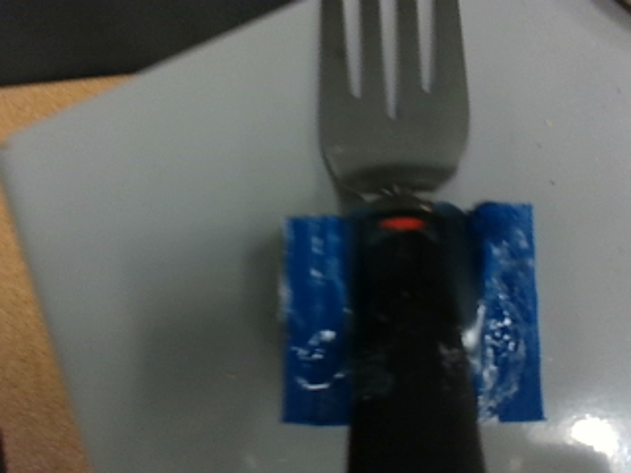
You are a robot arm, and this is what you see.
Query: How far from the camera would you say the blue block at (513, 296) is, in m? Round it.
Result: The blue block at (513, 296) sits about 0.11m away.
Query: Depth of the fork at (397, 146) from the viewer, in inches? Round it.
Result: About 7in.
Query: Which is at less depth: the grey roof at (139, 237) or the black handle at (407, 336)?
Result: Closer: the black handle
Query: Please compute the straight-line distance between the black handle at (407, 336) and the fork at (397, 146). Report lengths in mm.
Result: They're about 76mm apart.
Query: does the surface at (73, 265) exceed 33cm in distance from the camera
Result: no
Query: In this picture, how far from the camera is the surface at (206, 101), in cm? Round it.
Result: Roughly 18cm.
